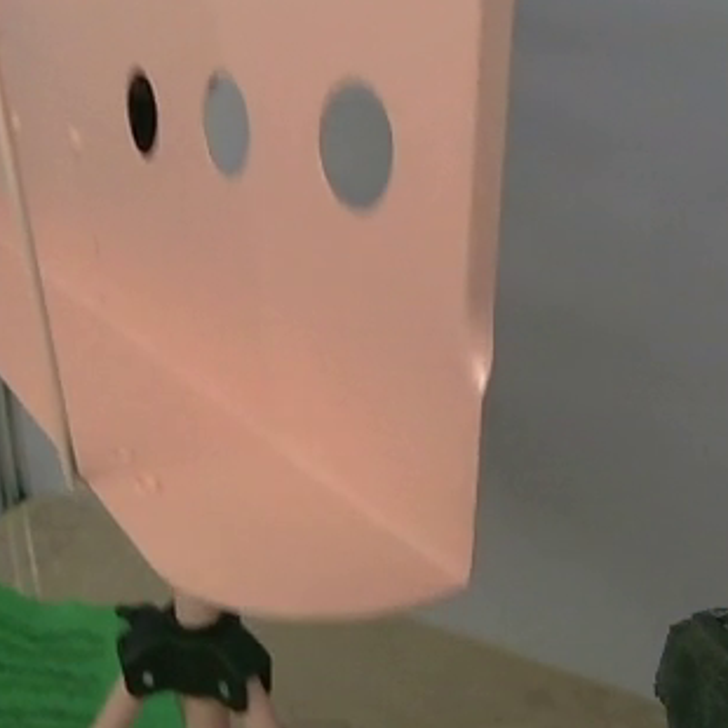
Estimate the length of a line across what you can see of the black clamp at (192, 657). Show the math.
Physical size ≈ 6.1 cm
Edge pixels: (118, 649), (272, 667)
Size in pixels = √((272 - 118)² + (667 - 649)²) = 155 px
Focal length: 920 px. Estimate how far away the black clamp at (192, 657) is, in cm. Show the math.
Depth = focal length × physical size / size in pixels = 920 × 6.1 / 155 = 36.2 cm
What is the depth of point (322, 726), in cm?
69.8
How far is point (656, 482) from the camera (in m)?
0.653
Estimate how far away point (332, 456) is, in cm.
16.0
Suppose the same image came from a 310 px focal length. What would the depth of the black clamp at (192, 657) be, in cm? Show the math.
Depth = focal length × physical size / size in pixels = 310 × 6.1 / 155 = 12.2 cm
